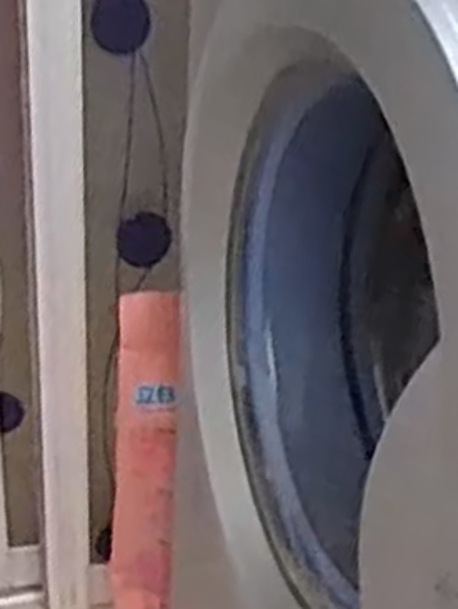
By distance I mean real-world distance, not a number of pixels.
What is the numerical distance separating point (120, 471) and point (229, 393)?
1.081 ft

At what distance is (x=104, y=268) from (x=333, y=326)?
371 mm

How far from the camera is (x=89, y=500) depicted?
1.193 meters

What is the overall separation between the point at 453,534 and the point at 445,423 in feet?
0.153

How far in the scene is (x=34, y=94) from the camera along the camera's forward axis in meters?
1.025

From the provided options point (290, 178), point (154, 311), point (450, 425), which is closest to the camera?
point (450, 425)

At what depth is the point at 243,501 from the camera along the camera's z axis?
76.6 cm

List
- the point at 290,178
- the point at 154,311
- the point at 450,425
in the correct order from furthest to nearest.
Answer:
1. the point at 154,311
2. the point at 290,178
3. the point at 450,425

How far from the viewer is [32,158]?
1.046 metres

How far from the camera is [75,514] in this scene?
1.201m

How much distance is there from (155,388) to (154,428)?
0.039 m

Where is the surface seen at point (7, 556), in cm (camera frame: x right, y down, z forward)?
(-25.5, 28.9, 123.5)

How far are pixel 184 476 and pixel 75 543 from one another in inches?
9.32

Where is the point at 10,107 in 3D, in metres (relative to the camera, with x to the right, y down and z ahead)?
(-0.212, -0.188, 1.097)

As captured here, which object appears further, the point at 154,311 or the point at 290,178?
the point at 154,311

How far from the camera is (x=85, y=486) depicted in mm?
1192

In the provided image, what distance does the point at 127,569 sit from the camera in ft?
3.725

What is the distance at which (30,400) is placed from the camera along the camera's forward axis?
3.812 ft

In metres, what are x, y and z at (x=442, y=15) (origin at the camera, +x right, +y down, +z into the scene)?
(0.082, -0.110, 0.459)

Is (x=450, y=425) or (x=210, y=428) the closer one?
(x=450, y=425)

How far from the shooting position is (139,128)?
1.087 metres

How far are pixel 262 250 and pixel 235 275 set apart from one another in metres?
0.026
